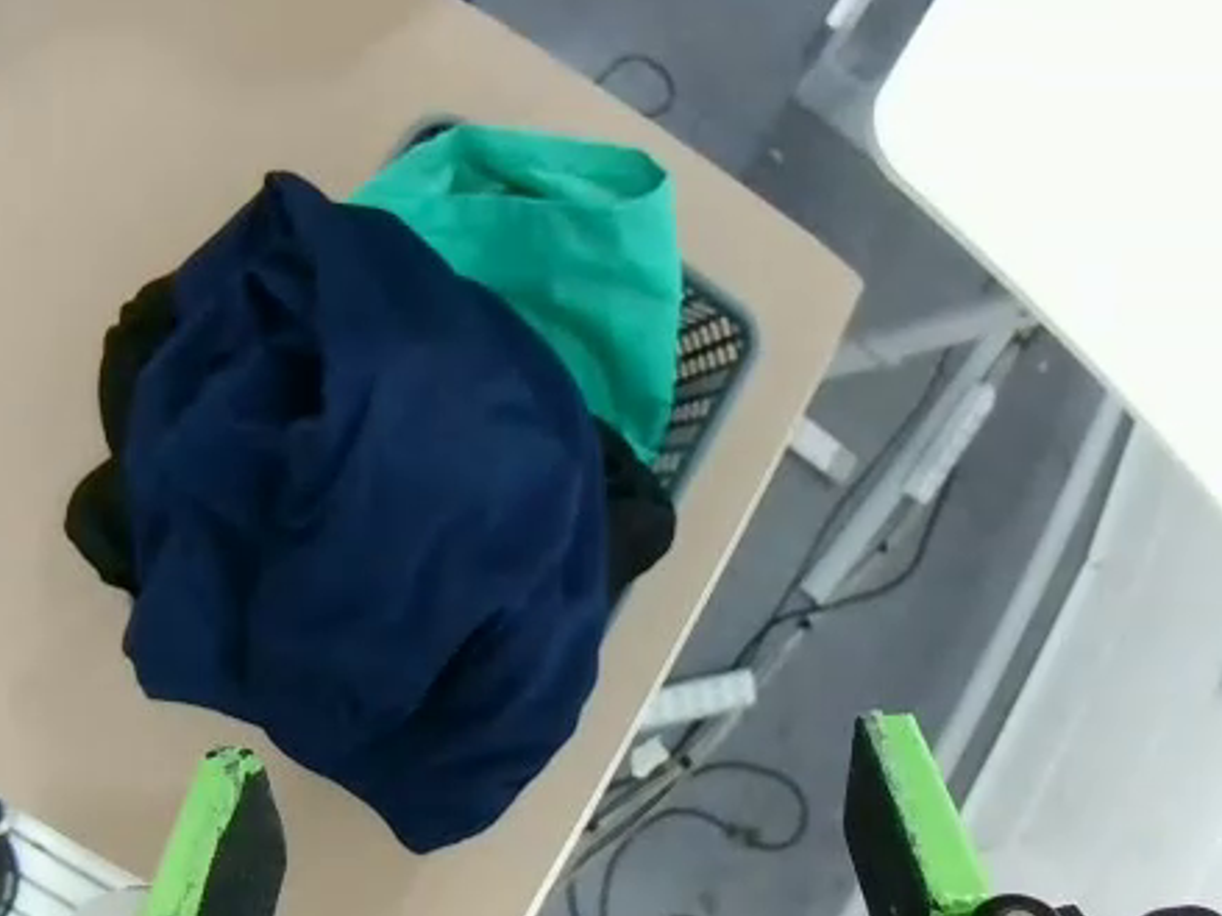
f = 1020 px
(1) Teleop here, how wide is the big dark blue garment so I can set the jaws?
Solution: Somewhere near 22.1 cm.
(2) Seen from the camera, which is farther off, the big dark blue garment or the green cloth?
Solution: The green cloth lies farther out.
